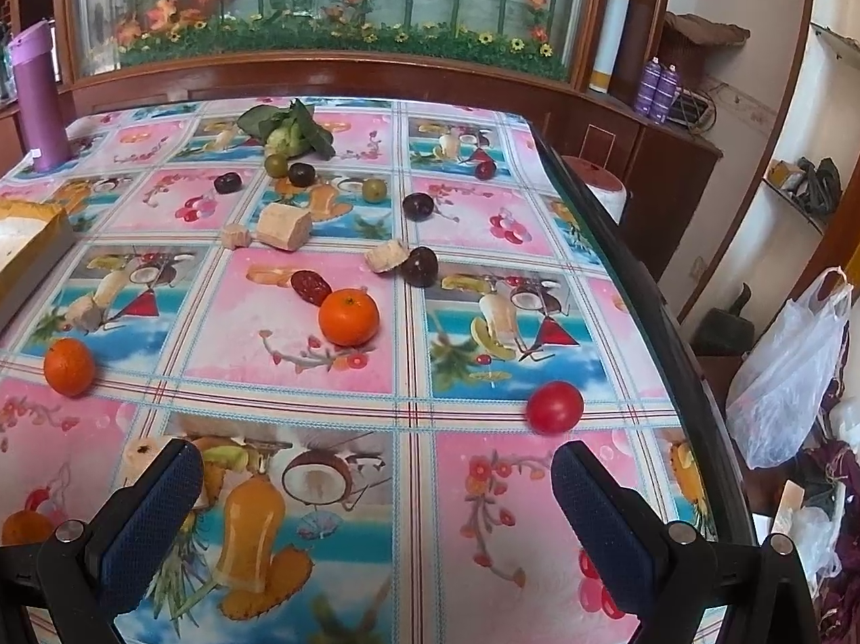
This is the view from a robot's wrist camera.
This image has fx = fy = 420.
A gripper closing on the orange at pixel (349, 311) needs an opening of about 35mm.
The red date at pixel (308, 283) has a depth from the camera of 268mm.
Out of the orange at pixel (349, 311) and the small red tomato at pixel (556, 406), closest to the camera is the small red tomato.
